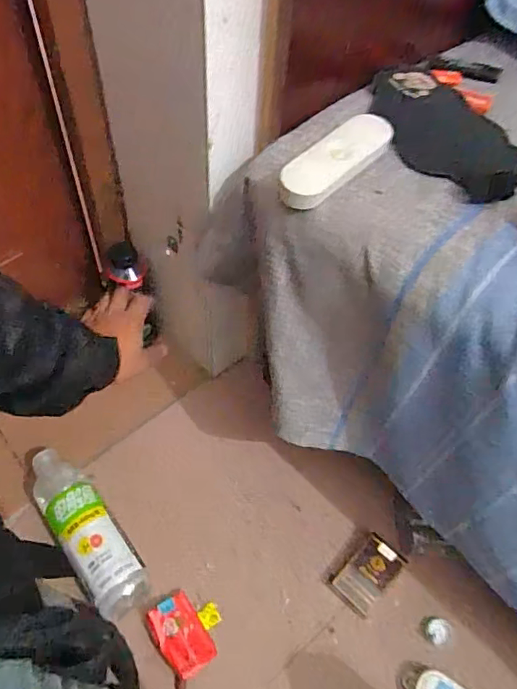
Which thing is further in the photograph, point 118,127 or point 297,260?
point 118,127

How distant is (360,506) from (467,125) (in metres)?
0.488

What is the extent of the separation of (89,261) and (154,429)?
0.286 m

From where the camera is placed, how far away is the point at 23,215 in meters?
0.749

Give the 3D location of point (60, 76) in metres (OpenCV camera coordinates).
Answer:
(-0.256, -0.345, 0.639)

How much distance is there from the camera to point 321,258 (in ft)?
1.669

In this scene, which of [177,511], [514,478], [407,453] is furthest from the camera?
[177,511]

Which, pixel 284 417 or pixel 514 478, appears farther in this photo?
pixel 284 417

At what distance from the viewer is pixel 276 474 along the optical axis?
78.3 cm

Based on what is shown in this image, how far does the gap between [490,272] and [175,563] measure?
53.5 centimetres

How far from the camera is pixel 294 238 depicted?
0.511 meters

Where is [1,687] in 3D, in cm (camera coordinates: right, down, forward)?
(-16.8, 22.4, 32.3)

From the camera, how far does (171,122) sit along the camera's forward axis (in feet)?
2.162

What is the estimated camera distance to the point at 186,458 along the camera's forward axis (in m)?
0.797

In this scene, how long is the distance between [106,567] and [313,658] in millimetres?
276

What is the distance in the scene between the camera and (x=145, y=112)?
2.166 feet

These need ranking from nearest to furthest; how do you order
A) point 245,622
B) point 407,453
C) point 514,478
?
point 514,478, point 407,453, point 245,622

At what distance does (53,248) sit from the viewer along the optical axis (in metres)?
0.778

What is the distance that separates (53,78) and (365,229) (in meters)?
0.461

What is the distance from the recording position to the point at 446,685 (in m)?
0.620

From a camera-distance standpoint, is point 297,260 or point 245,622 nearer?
point 297,260

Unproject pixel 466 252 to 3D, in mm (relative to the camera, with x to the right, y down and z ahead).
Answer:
(167, -75, 454)

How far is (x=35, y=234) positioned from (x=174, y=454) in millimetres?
402
